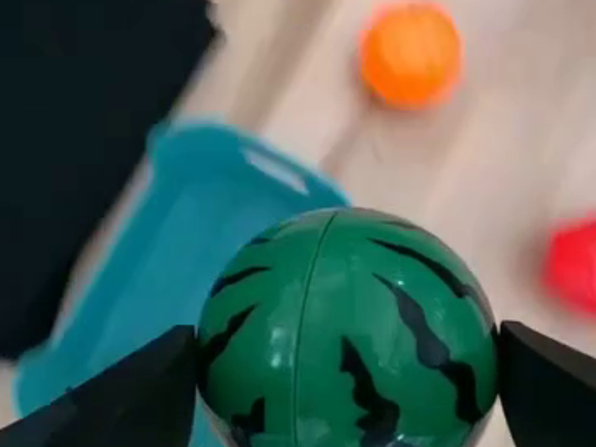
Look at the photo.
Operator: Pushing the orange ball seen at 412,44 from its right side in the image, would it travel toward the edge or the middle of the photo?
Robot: The middle.
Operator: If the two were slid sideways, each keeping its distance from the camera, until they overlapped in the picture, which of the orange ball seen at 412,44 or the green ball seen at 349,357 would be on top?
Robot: The green ball.
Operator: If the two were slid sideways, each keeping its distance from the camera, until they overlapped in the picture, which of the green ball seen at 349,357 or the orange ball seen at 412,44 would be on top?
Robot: The green ball.
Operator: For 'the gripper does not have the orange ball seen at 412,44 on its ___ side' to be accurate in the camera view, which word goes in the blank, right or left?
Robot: Left.
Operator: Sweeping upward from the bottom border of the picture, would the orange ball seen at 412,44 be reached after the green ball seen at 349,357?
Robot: Yes.
